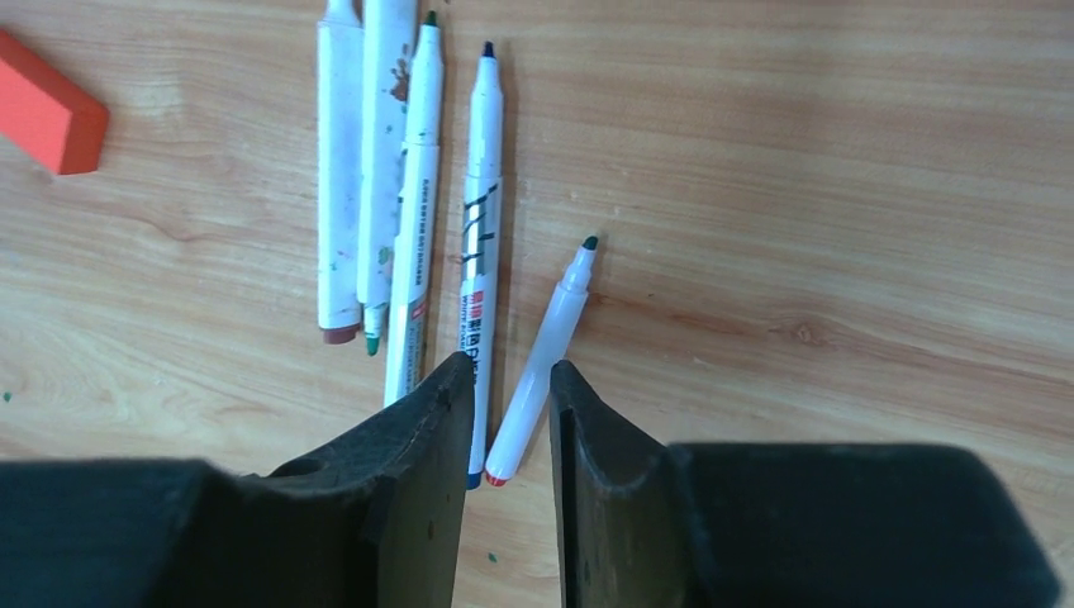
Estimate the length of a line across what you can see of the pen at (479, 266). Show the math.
Physical span ≈ 13.1 cm
Opposite edges: (472, 488), (487, 42)
Span in the image = √((487 - 472)² + (488 - 42)²) = 446 px
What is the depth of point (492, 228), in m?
0.147
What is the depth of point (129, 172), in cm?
18.5
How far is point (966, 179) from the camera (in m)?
0.120
